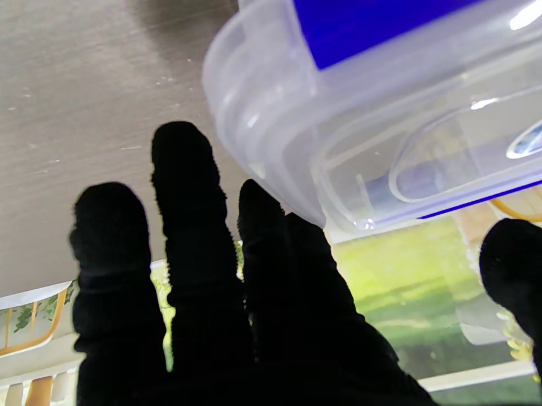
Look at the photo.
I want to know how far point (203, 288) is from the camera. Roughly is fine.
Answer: 8 centimetres, roughly.
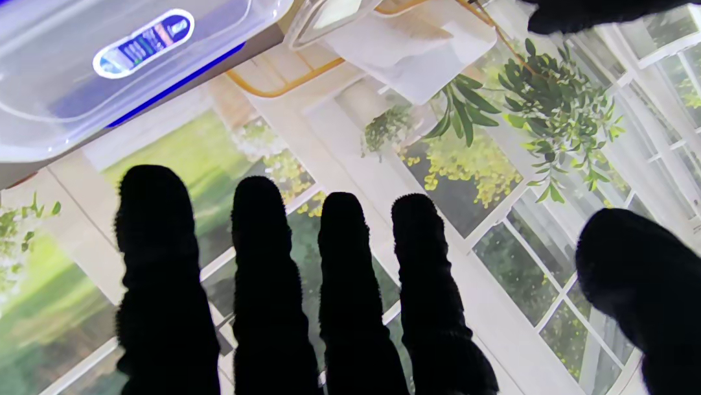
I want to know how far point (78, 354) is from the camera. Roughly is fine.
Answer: 41 centimetres, roughly.
